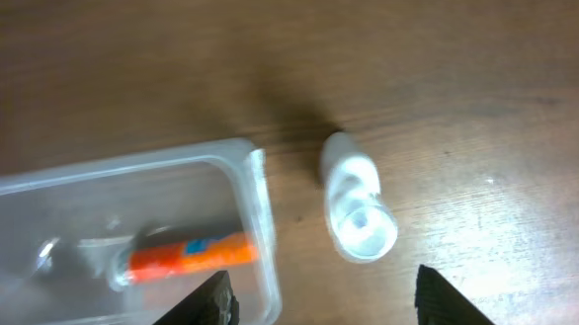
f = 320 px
the orange tube lateral side vs the fingertips: Left.
nearer jaws the white bottle vs the container located at 177,195: The white bottle.
jaw tips to the orange tube forward along the approach axis: 148 millimetres.
